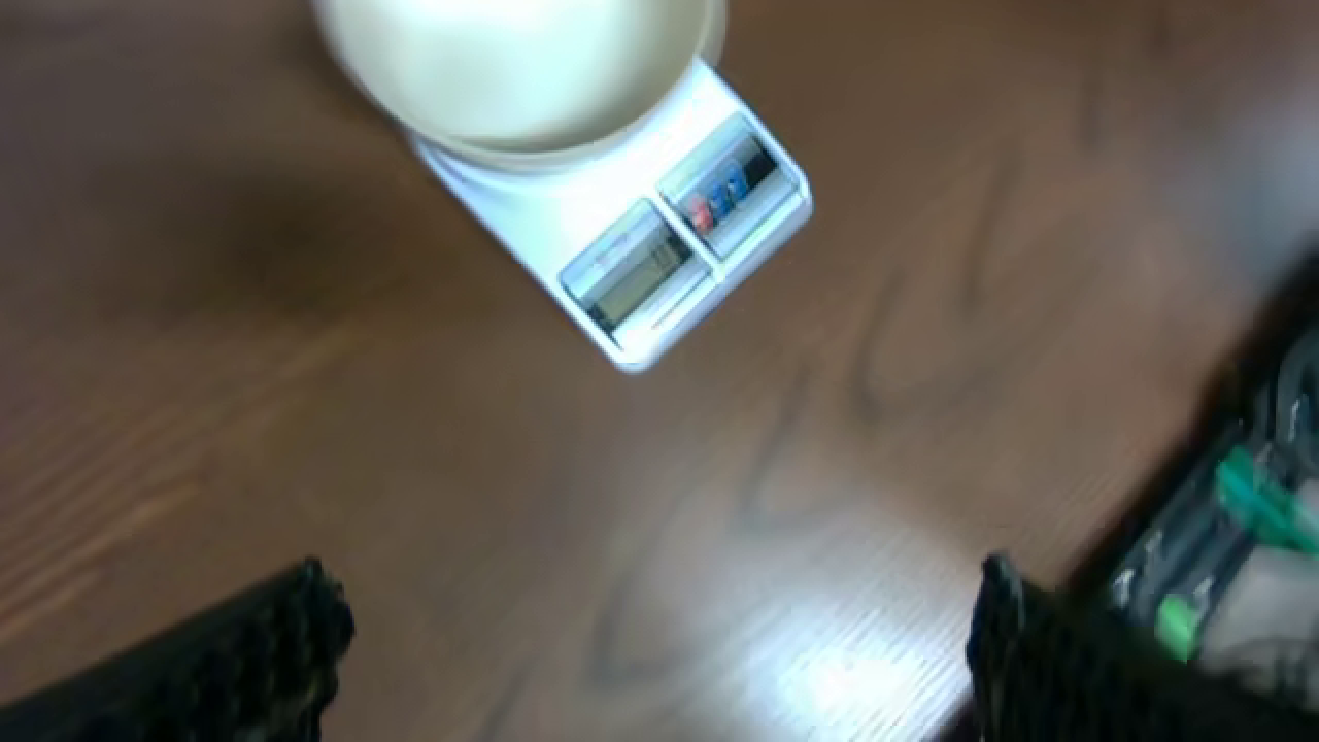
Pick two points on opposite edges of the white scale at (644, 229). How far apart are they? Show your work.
Real size: about 15.3 cm
Opposite edges: (520, 262), (719, 76)
Size in the image = sqrt((719 - 520)^2 + (262 - 76)^2) = 272 px
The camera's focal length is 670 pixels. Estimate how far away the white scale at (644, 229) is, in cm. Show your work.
Distance = focal length * real size / size in the image = 670 * 15.3 / 272 = 37.7 cm
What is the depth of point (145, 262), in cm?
34.6
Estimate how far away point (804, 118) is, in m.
0.402
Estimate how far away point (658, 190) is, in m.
0.364
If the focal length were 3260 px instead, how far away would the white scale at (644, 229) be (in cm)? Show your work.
Distance = focal length * real size / size in the image = 3260 * 15.3 / 272 = 183.4 cm
